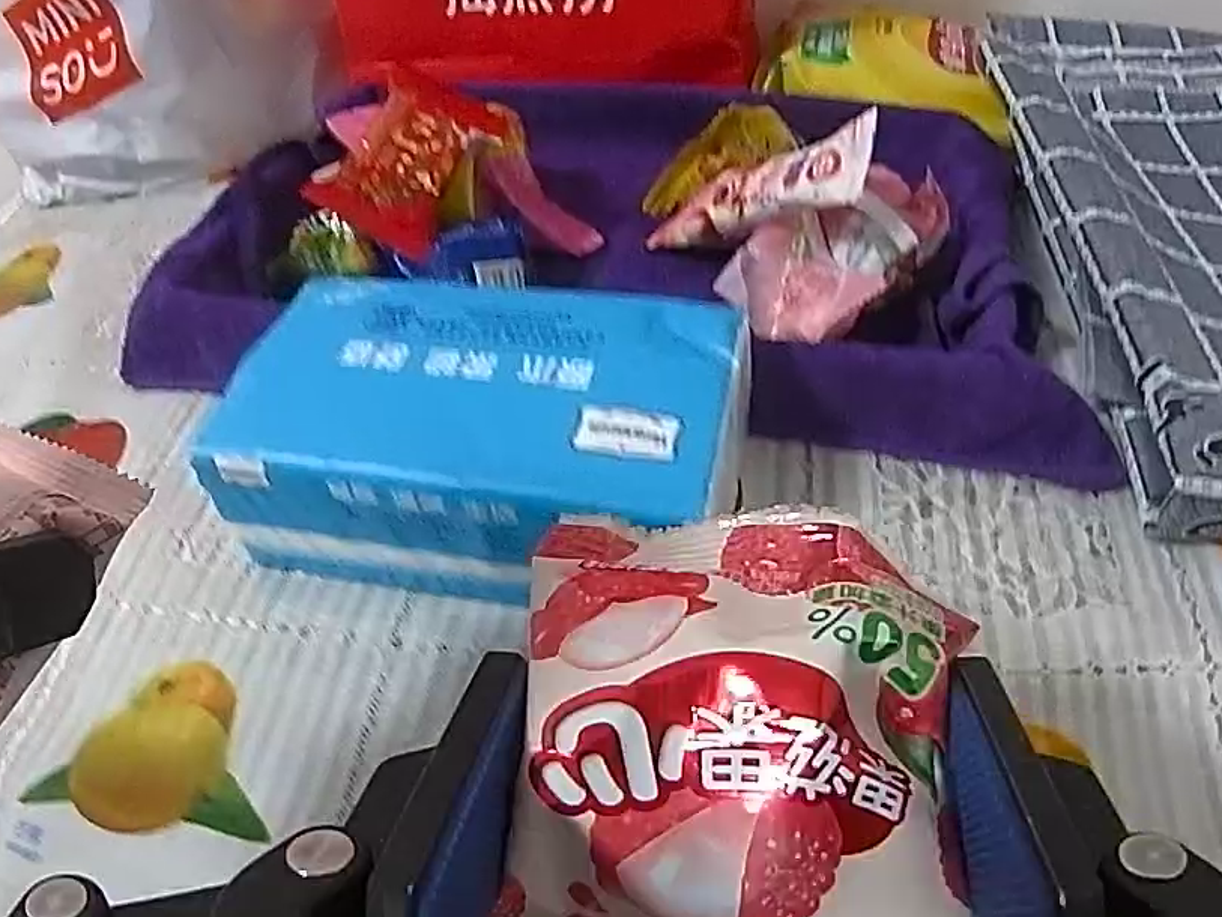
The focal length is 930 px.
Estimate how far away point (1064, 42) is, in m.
0.459
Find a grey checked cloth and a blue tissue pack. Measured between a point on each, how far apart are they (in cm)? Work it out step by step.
Grey checked cloth: pixel (1180, 161), depth ≈ 41.5 cm
Blue tissue pack: pixel (403, 432), depth ≈ 23.6 cm
Difference across the image ≈ 34.3 cm
Depth difference = 41.5 - 23.6 = 17.9 cm
Distance = √(difference across the image² + depth difference²) = √(34.3² + 17.9²) = 38.7 cm
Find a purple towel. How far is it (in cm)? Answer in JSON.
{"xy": [938, 378], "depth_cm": 29.2}
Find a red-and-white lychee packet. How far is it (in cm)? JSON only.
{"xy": [720, 826], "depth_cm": 9.1}
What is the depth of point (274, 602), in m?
0.263
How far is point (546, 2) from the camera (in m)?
0.426
